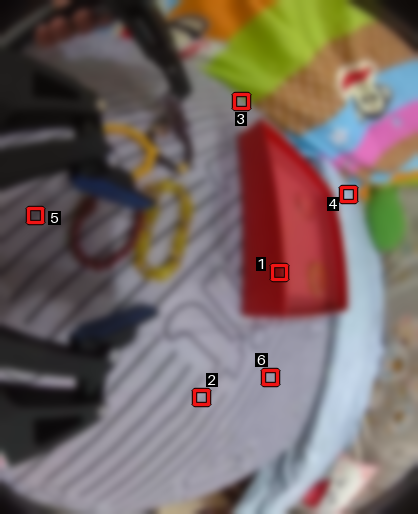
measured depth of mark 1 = 157 mm
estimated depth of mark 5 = 101 mm
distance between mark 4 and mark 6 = 602 mm
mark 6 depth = 201 mm
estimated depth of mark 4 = 492 mm
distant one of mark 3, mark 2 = mark 3
